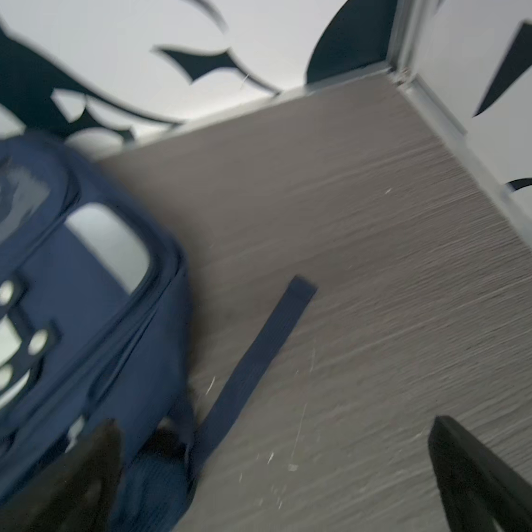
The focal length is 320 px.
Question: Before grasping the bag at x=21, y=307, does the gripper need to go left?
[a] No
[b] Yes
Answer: b

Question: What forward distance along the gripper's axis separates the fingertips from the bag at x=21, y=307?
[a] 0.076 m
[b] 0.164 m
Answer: b

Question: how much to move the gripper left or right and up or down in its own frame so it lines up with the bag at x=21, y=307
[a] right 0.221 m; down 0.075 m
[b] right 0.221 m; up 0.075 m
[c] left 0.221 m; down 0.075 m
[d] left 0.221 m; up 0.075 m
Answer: c

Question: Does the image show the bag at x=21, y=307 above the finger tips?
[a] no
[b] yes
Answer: b

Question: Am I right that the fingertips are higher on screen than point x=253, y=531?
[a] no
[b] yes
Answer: b

